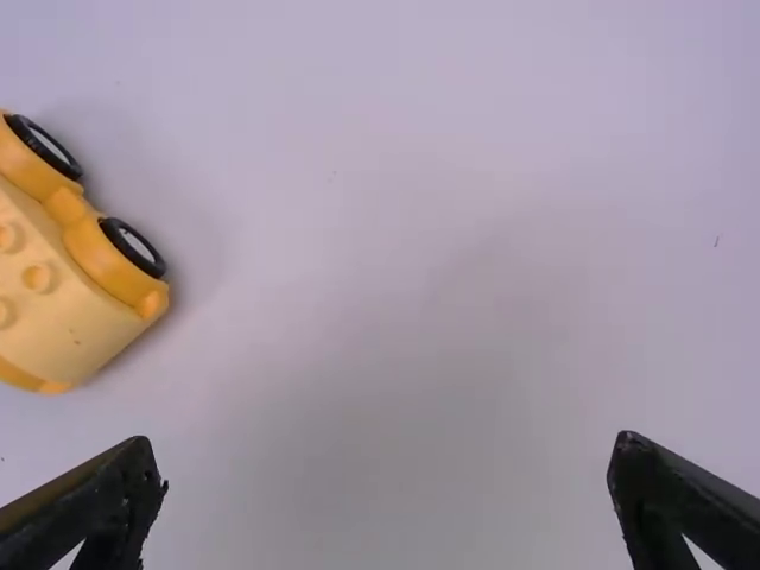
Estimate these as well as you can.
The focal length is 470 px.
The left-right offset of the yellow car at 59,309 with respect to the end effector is four inches to the left.
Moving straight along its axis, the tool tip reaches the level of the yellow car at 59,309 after two inches.
